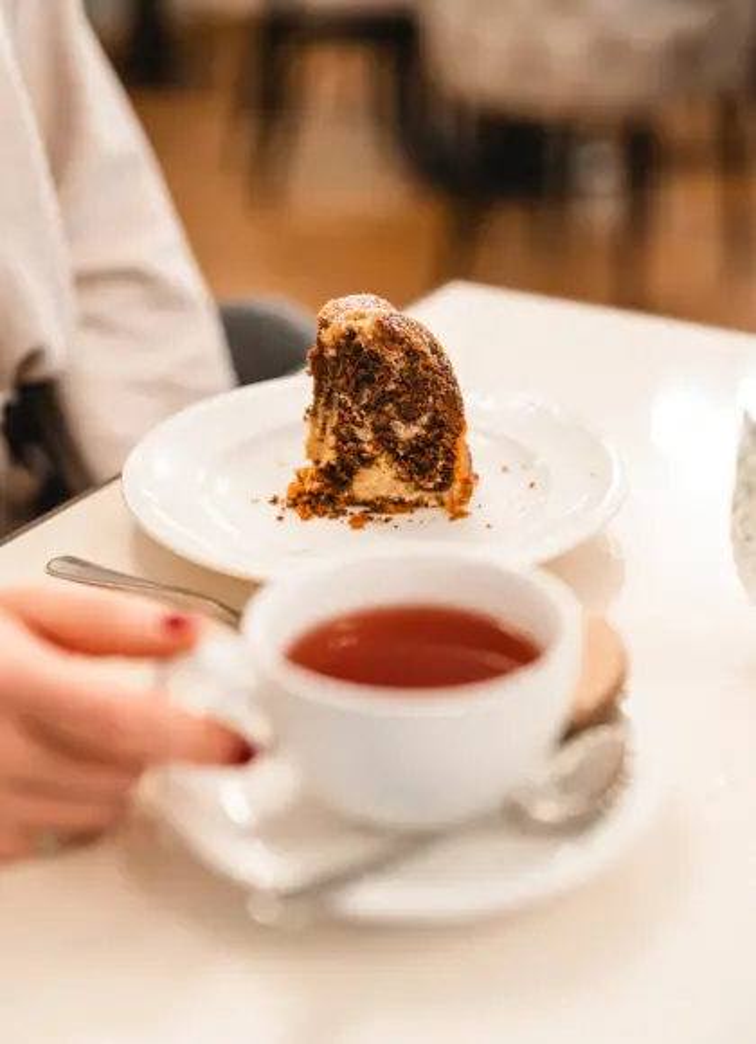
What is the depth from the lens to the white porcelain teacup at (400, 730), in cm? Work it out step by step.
Opposite edges: (166, 684), (577, 684)
Actual size across the view ≈ 15.2 cm
Size in pixels = 577 - 166 = 411 px
Focal length ≈ 1410 px
Depth = focal length * actual size / size in pixels = 1410 * 15.2 / 411 = 52.1 cm
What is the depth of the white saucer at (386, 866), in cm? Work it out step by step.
Opposite edges: (158, 818), (658, 764)
Actual size across the view ≈ 19.2 cm
Size in pixels = sqrt((658 - 158)^2 + (818 - 764)^2) = 503 px
Depth = focal length * actual size / size in pixels = 1410 * 19.2 / 503 = 53.8 cm
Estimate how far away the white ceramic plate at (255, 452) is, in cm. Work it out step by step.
Opposite edges: (121, 490), (617, 458)
Actual size across the view ≈ 30.6 cm
Size in pixels = sqrt((617 - 121)^2 + (490 - 458)^2) = 497 px
Depth = focal length * actual size / size in pixels = 1410 * 30.6 / 497 = 86.8 cm
